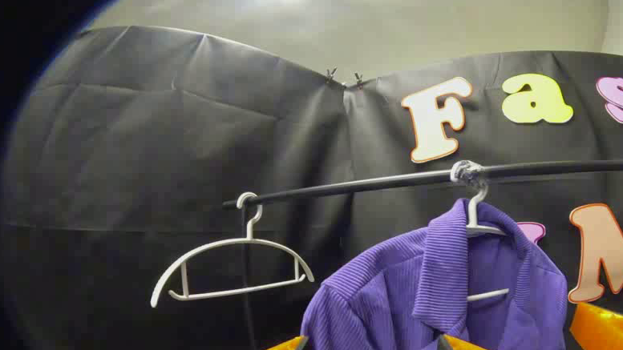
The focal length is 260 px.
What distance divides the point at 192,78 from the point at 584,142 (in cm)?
106.9

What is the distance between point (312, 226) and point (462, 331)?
1.877 ft

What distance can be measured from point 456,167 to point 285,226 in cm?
49.6

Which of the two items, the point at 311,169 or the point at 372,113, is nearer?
the point at 311,169

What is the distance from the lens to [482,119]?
0.62 m

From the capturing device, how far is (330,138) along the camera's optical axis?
0.88m

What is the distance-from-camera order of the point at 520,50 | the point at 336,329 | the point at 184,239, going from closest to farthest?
the point at 336,329
the point at 184,239
the point at 520,50

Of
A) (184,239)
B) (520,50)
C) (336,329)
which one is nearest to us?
(336,329)

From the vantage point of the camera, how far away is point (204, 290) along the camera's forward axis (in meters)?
0.49

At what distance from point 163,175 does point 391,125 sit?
2.313 feet

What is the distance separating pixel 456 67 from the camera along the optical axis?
0.73m

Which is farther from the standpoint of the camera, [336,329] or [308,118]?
[308,118]

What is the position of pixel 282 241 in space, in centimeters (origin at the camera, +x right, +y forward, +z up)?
(-8.0, 64.9, -19.3)

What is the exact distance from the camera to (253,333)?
357 millimetres

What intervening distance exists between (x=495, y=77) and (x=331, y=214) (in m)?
0.75

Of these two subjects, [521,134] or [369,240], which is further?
[369,240]

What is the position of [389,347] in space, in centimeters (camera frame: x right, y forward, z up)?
(6.2, 17.4, -17.6)

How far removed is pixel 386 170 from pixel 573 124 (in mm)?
619

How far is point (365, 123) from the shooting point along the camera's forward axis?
91.4 cm

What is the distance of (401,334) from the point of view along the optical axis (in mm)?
186

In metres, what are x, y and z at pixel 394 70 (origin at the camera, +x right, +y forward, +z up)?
(0.319, 0.983, 0.525)

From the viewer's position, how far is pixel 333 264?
29.03 inches

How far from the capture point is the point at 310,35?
1.59 m
